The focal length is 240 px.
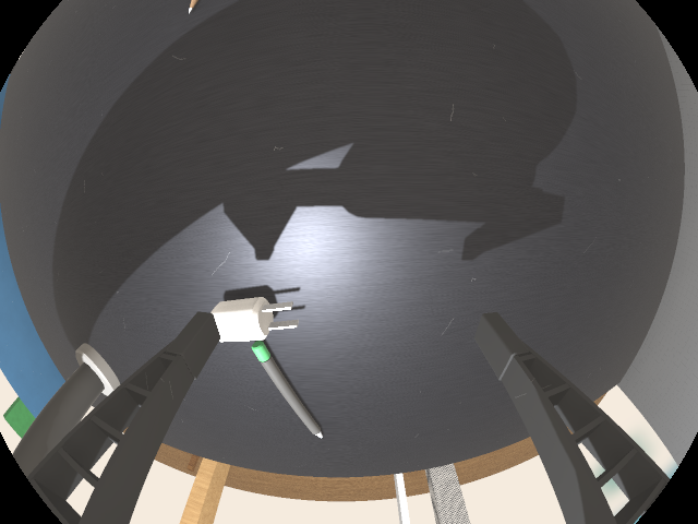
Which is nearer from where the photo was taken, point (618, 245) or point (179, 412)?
point (618, 245)

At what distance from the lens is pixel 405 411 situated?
191 mm

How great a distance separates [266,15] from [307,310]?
0.192 metres

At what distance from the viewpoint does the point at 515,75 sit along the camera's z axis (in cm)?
9.6

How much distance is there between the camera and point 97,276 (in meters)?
0.143

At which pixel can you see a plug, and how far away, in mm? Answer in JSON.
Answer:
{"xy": [249, 319], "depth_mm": 123}

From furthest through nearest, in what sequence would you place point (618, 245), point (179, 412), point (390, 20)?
point (179, 412) > point (618, 245) > point (390, 20)

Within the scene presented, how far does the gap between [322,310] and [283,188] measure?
78 mm

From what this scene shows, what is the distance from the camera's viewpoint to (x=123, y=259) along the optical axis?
0.137 metres

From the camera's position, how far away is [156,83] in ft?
0.307

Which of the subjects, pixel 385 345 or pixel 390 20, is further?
pixel 385 345

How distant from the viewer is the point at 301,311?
0.495 ft

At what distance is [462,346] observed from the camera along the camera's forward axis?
164 millimetres

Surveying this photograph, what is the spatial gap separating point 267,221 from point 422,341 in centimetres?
13.0

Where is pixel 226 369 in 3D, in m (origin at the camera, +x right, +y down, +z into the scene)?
(-0.104, 0.091, 0.172)

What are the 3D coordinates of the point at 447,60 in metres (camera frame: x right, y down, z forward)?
(0.057, -0.116, 0.097)

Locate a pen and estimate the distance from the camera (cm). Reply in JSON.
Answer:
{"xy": [285, 386], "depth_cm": 16.6}

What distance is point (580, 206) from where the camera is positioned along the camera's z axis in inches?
4.91

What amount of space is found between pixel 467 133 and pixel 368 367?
17.0cm
